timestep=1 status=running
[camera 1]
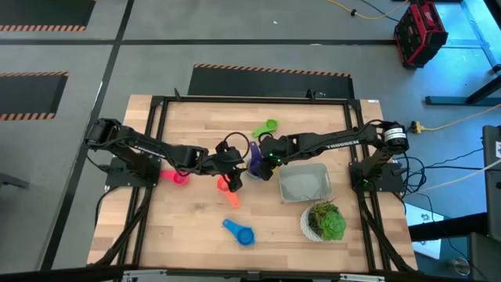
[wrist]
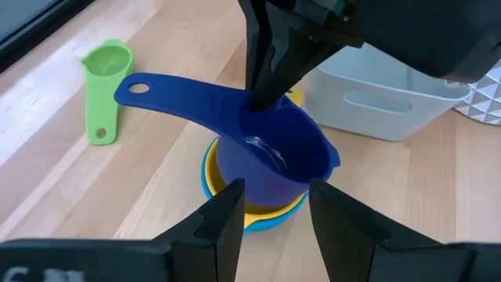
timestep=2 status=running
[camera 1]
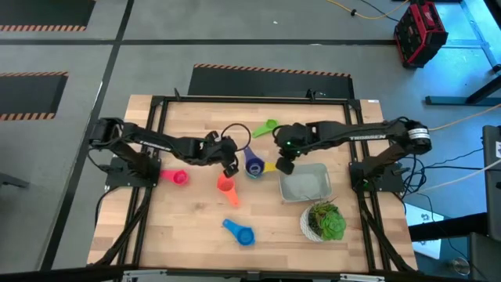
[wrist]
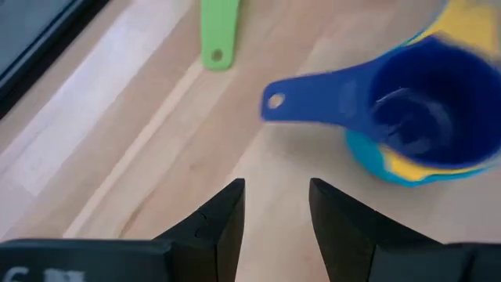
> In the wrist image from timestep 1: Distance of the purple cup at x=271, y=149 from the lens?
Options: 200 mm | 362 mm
200 mm
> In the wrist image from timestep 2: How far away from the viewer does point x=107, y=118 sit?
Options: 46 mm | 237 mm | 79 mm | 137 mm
237 mm
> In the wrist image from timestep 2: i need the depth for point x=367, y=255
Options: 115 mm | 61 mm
61 mm
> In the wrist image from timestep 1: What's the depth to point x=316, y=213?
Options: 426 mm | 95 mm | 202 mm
95 mm
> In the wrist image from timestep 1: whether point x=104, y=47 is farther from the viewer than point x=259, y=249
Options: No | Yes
Yes
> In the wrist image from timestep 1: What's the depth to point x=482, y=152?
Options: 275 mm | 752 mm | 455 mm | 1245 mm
275 mm
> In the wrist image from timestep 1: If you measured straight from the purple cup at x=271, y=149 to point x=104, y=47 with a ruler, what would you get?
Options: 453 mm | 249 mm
249 mm
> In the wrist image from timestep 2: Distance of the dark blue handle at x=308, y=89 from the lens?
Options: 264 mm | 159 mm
159 mm
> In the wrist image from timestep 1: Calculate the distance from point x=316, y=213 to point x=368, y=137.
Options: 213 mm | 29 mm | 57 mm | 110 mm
213 mm
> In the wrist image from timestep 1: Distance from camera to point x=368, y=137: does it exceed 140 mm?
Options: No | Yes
Yes
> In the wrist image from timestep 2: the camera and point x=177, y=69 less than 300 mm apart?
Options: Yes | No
Yes
